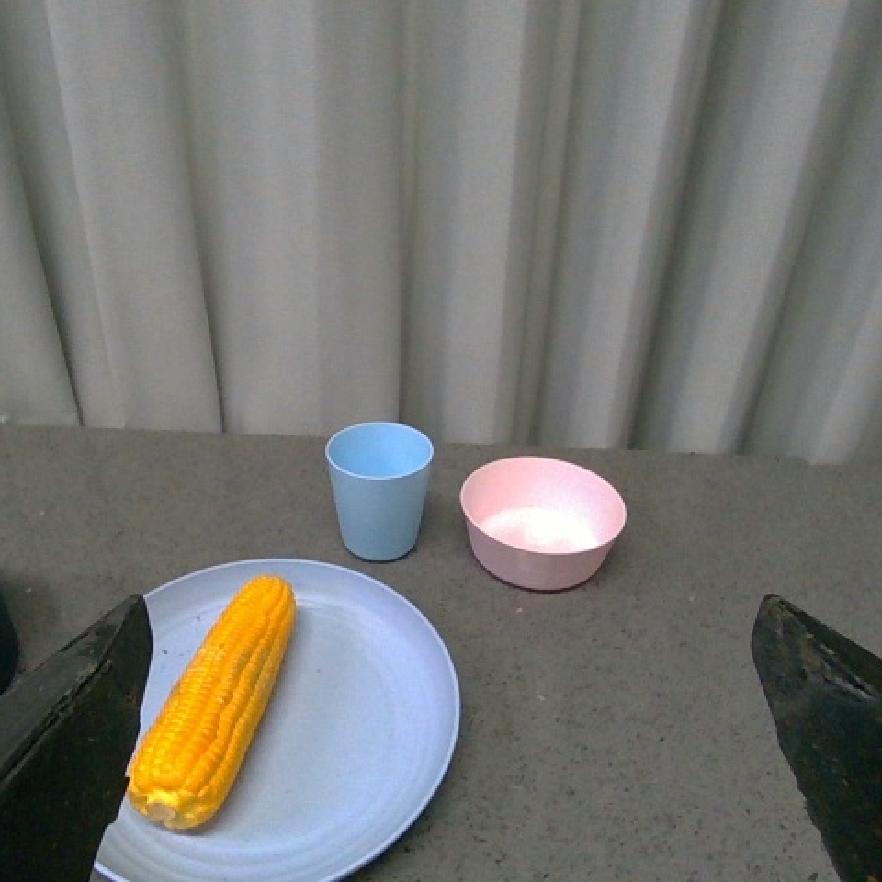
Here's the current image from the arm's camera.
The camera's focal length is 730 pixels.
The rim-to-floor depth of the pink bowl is 0.043 meters.
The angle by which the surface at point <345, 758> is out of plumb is 88 degrees.
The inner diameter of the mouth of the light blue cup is 0.070 meters.
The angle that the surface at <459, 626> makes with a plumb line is 90 degrees.
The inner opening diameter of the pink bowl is 0.111 meters.
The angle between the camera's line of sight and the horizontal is 30 degrees.
